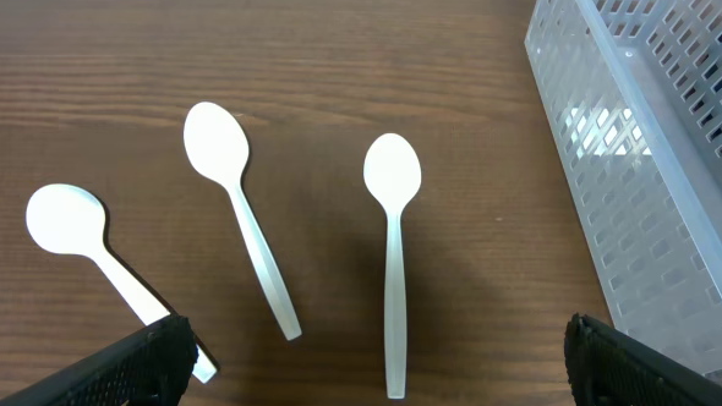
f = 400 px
The scene depth at the spot at pixel (52, 197) is 0.247 meters.
The camera is separated from the spot at pixel (145, 343) by 0.080 meters.
Along the camera's viewing axis, the spot at pixel (572, 398) is 0.191 meters out.
The depth of the spot at pixel (568, 33) is 0.247 meters.
From the spot at pixel (455, 268) to the spot at pixel (52, 197) it is 0.248 meters.
The scene depth at the spot at pixel (717, 378) is 0.142 meters.
Between the spot at pixel (568, 33) and the spot at pixel (717, 378), the distance is 0.203 meters.
